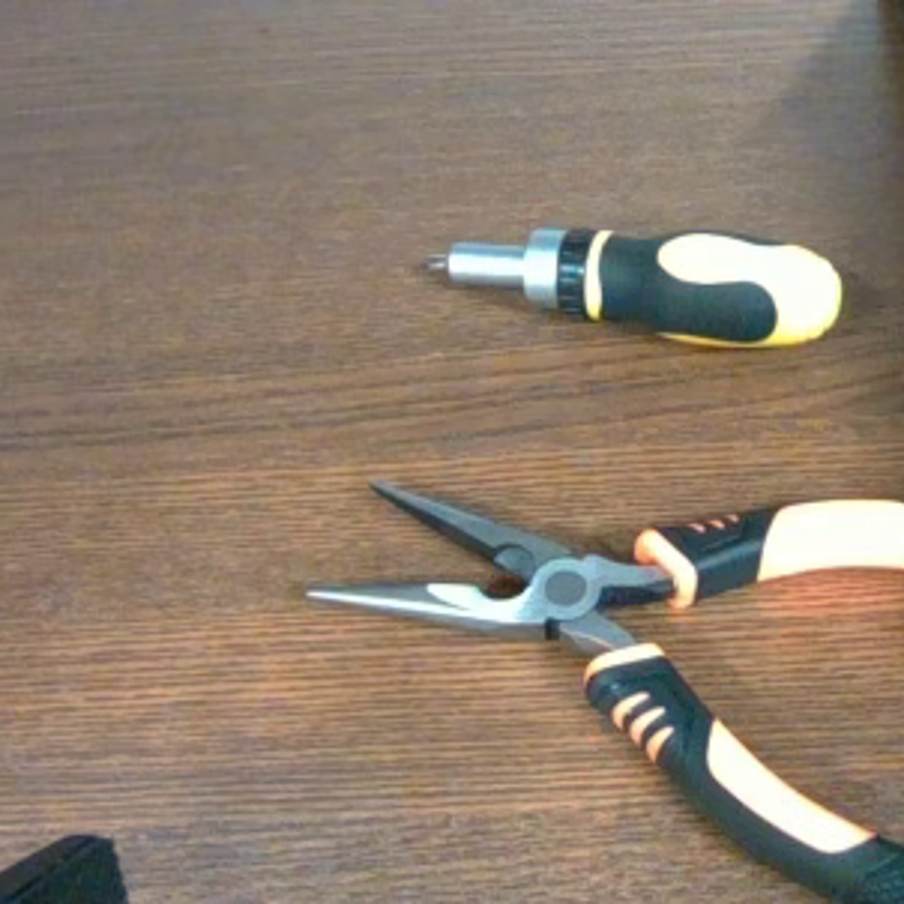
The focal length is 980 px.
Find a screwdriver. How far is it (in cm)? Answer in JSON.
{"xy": [725, 288], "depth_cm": 25.1}
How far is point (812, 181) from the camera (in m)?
0.315
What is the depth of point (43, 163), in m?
0.334
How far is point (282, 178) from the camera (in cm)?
32.5
